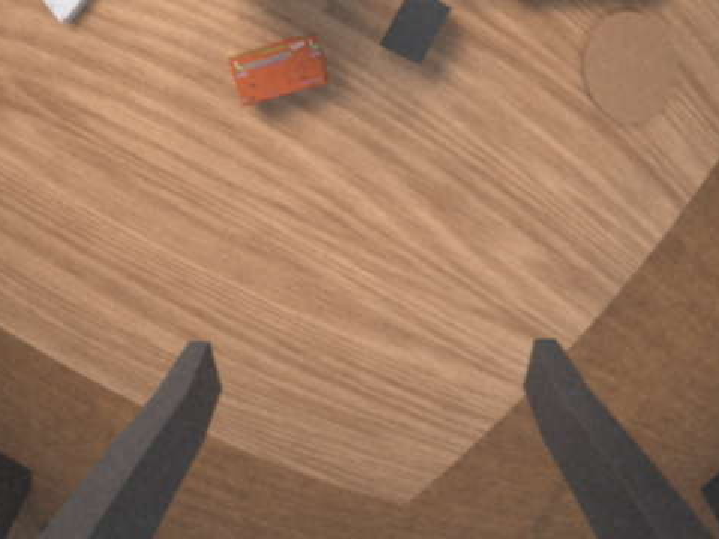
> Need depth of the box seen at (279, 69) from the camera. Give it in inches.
Around 11.7in
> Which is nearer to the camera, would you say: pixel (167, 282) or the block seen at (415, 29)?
The block seen at (415, 29)
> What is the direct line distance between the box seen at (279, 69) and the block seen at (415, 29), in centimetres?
Around 9.7cm
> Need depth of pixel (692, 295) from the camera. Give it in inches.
Around 44.9in
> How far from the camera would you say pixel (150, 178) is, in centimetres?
Around 36.0cm
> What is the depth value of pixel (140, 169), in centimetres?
Around 35.6cm
